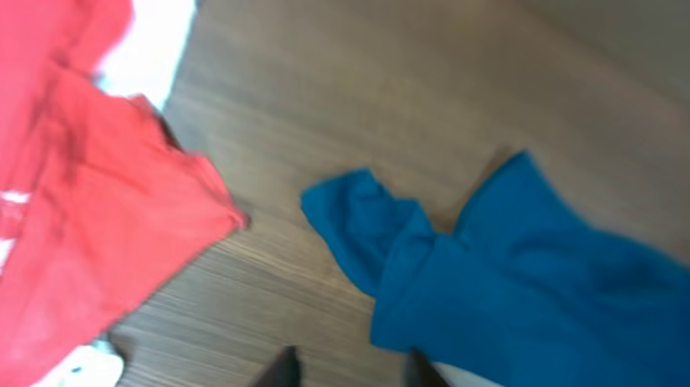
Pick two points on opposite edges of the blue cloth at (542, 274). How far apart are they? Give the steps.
Actual size ≈ 20.3 cm
Opposite edges: (503, 384), (566, 208)
Apparent size = √((566 - 503)² + (384 - 208)²) = 187 px
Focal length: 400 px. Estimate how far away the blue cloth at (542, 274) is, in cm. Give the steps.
Distance = focal length · actual size / apparent size = 400 · 20.3 / 187 = 43.4 cm
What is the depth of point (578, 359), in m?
0.419
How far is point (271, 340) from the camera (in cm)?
37.8
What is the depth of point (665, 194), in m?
0.497
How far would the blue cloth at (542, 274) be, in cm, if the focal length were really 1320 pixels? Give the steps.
Distance = focal length · actual size / apparent size = 1320 · 20.3 / 187 = 143.3 cm
